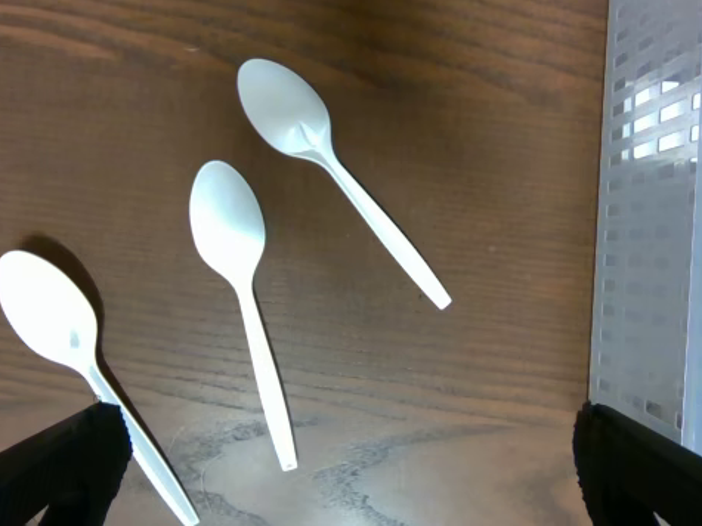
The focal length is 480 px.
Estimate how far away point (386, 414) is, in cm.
26.2
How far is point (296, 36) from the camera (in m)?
0.26
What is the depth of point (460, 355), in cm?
26.5
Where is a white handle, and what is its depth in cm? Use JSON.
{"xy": [263, 364], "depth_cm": 25.6}
